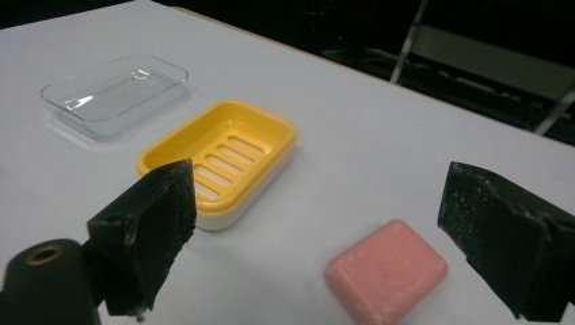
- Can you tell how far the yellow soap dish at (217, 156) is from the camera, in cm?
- 27.9cm or so.
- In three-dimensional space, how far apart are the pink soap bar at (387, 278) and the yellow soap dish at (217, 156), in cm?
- About 17.8cm apart.
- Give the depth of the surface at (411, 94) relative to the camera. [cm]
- I'd say 44.1cm.
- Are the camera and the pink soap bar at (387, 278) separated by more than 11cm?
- Yes
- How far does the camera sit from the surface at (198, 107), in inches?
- About 13.9in.
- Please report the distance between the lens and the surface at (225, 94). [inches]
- Depth: 15.1in.
